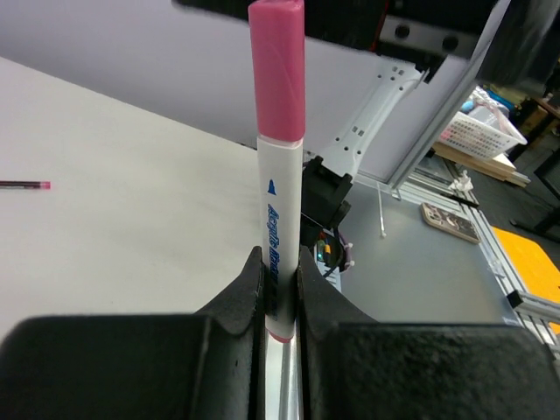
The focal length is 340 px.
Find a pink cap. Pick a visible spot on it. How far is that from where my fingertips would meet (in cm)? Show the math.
Where the fingertips would meet: pixel (281, 254), depth: about 14.9 cm
Pink cap: pixel (275, 19), depth: about 7.0 cm
Forward = object depth - fingertip depth = 7.0 - 14.9 = -7.9 cm
Right of the fingertips: about 0.0 cm
Down from the fingertips: about -5.8 cm
Straight-line distance = sqrt(forward^2 + right^2 + down^2) = sqrt((-7.9)^2 + 0.0^2 + (-5.8)^2) = 9.8 cm
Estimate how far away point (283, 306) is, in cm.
12.2
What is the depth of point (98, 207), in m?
0.47
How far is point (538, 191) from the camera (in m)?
4.07
